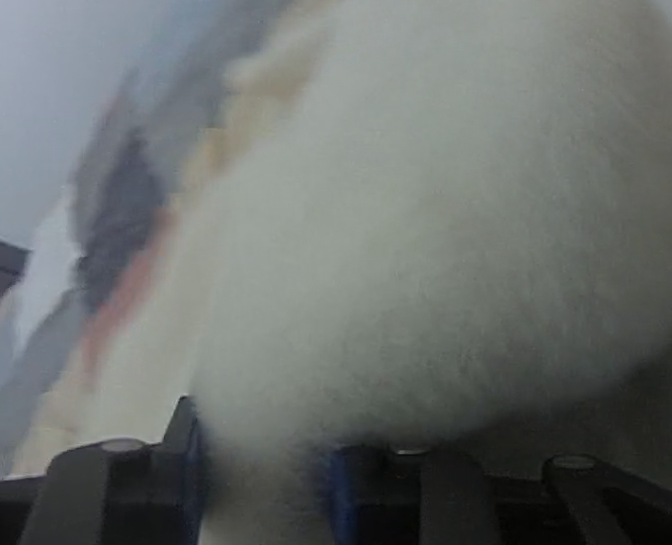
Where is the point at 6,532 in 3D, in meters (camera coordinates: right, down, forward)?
(-0.039, 0.032, 0.082)

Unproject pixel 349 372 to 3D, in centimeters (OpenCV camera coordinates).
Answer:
(0.2, 1.4, 10.6)

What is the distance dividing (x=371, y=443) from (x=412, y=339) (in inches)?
0.65

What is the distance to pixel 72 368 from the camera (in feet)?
2.196

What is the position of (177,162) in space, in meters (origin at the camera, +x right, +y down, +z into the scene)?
(-0.127, -0.089, 0.595)

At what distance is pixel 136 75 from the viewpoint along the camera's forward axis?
798 mm

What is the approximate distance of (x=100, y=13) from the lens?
3.890 ft

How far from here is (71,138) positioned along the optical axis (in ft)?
4.344

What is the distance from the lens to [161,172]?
620 mm

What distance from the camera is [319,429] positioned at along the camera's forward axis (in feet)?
0.354

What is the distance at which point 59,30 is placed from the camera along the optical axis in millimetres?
1187

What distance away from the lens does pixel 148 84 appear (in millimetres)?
741

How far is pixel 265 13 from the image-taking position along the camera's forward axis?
0.545 metres
